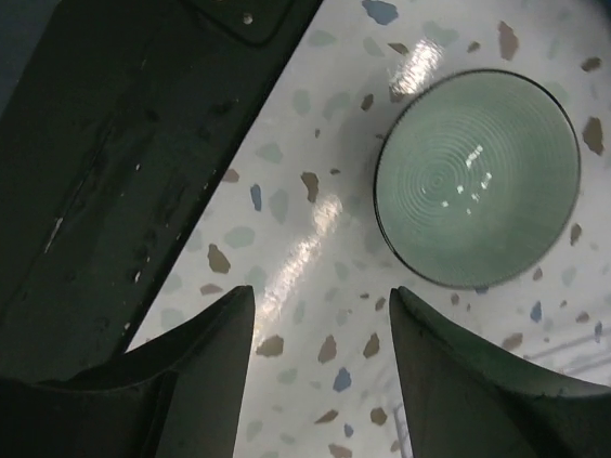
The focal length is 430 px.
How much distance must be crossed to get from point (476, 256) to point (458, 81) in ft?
0.331

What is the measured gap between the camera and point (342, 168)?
0.263 metres

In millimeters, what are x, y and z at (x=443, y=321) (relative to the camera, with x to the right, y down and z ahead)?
(35, 24, 107)

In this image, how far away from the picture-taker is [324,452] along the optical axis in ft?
0.997

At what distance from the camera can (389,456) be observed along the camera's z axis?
0.311 m

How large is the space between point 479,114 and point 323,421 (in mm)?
231

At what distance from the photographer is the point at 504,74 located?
0.211 metres

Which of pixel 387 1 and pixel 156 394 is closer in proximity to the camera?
pixel 156 394

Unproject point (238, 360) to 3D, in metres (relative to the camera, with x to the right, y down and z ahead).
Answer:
(-0.019, 0.038, 0.123)

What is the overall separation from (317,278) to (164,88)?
144 mm

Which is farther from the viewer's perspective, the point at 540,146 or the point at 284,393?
the point at 284,393

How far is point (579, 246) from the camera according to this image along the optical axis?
11.52 inches

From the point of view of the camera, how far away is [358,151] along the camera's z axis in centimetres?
26.2

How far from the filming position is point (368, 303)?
0.930ft

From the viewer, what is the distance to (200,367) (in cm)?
8.7

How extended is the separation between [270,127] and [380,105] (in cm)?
6.8

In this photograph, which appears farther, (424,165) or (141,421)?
(424,165)

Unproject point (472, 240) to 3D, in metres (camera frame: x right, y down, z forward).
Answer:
(0.106, 0.008, 0.264)

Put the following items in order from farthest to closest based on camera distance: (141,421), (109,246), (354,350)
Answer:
(354,350) → (109,246) → (141,421)

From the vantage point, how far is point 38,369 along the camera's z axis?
26.5 centimetres

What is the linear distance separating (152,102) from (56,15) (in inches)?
2.38

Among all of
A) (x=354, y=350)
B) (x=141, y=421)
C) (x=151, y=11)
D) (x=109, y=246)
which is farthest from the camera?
(x=354, y=350)

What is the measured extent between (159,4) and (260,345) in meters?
0.208
